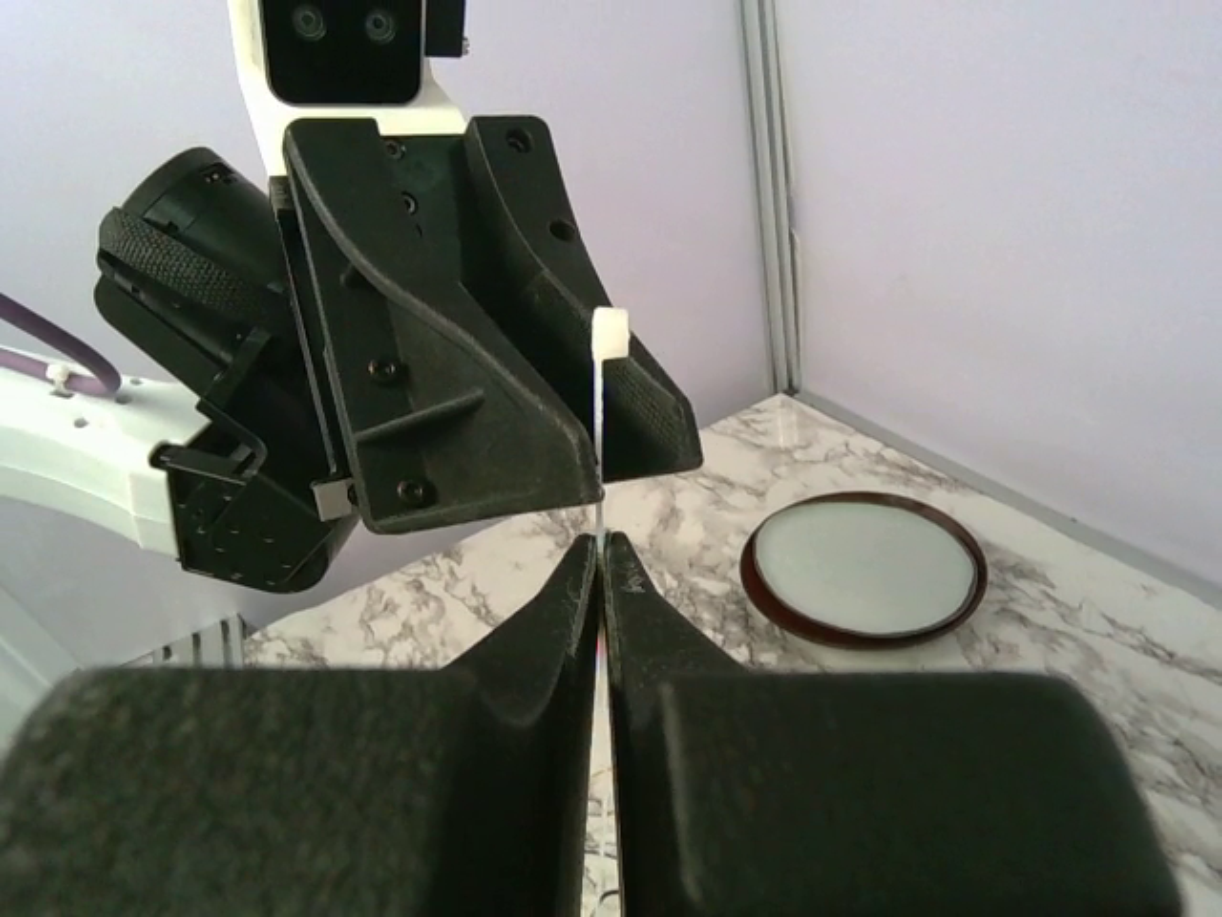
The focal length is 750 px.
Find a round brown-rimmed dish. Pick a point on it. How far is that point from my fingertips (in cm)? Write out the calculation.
Where the fingertips would meet: at (586, 553), depth ≈ 14.9 cm
Round brown-rimmed dish: at (774, 610), depth ≈ 62.6 cm
Forward = object depth - fingertip depth = 62.6 - 14.9 = 47.7 cm
Right of the fingertips ≈ 13.9 cm
Down from the fingertips ≈ 10.5 cm
Straight-line distance = √(forward² + right² + down²) = √(47.7² + 13.9² + 10.5²) = 50.8 cm
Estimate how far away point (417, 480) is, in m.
0.153
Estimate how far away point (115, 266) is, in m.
0.246
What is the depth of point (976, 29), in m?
0.609
